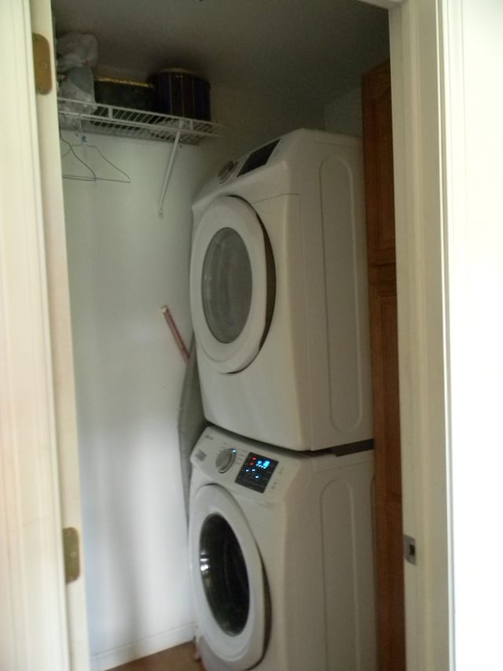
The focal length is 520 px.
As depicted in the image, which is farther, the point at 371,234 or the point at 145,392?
the point at 145,392

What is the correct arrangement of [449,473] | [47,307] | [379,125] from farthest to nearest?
[379,125]
[449,473]
[47,307]

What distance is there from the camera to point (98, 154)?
2.03 m

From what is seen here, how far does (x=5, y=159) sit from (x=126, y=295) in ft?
4.65

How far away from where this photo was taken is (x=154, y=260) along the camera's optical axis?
2.17m

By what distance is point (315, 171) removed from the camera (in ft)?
5.18

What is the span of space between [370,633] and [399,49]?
170 cm

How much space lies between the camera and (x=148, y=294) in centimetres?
217

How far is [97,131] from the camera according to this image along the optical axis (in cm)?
201

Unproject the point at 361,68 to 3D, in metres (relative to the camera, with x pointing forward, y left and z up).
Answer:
(2.11, -0.44, 1.07)

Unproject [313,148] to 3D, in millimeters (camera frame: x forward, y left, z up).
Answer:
(1578, -186, 563)

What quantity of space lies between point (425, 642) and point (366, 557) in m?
0.66

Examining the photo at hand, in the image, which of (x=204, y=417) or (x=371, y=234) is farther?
(x=204, y=417)

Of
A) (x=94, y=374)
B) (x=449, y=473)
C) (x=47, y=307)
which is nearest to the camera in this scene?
(x=47, y=307)

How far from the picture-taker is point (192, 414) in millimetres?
2188

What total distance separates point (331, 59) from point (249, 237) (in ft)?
3.01

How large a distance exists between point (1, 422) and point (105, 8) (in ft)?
4.83

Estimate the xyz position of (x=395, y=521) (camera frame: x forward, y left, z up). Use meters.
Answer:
(1.63, -0.45, -0.58)

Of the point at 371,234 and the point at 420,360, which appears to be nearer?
the point at 420,360

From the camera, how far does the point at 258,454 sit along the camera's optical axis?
1756 millimetres

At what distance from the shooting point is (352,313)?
167 cm

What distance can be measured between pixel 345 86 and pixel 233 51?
1.86 ft

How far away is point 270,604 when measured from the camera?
1623 mm
